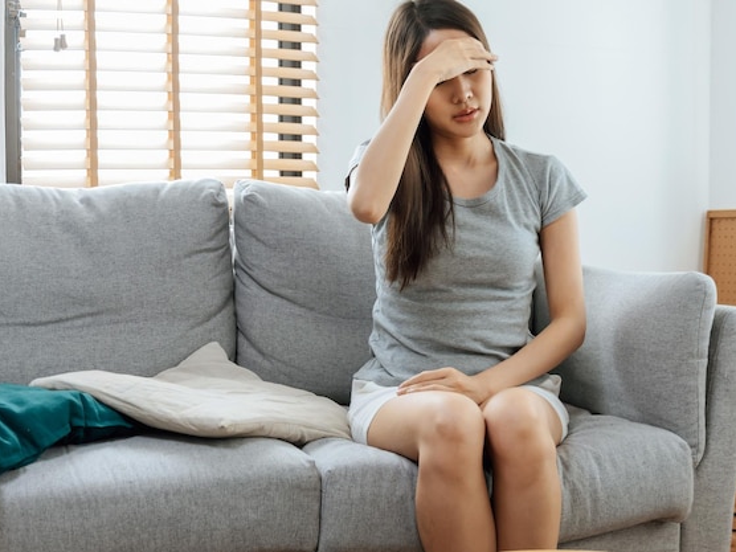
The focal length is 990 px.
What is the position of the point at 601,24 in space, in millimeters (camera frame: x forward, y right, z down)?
(3115, 739, -796)

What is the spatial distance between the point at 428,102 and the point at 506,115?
1.22 metres

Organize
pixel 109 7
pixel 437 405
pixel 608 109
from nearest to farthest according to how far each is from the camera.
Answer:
pixel 437 405
pixel 109 7
pixel 608 109

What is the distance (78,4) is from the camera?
2.60 metres

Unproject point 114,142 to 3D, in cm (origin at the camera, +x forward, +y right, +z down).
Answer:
(267, -69, -36)

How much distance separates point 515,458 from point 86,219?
3.48ft

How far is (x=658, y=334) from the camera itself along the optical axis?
177 cm

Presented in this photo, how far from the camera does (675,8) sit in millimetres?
3159

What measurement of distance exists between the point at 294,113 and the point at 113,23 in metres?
0.54

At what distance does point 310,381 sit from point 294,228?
0.33m

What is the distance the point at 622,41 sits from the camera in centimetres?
313

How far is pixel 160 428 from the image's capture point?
5.46ft

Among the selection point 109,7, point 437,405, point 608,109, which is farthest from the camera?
point 608,109

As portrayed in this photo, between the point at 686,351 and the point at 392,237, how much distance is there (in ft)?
1.84

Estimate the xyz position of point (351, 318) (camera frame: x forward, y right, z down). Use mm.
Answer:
(2108, -35, 91)

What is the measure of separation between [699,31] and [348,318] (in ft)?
5.80

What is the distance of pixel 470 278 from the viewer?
181 centimetres

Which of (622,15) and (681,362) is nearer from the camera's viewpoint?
(681,362)

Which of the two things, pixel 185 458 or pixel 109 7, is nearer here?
pixel 185 458

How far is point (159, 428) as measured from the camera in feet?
5.49

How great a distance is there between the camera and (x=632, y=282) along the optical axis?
189cm

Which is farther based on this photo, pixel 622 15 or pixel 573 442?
pixel 622 15

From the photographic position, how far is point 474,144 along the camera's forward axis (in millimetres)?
1908
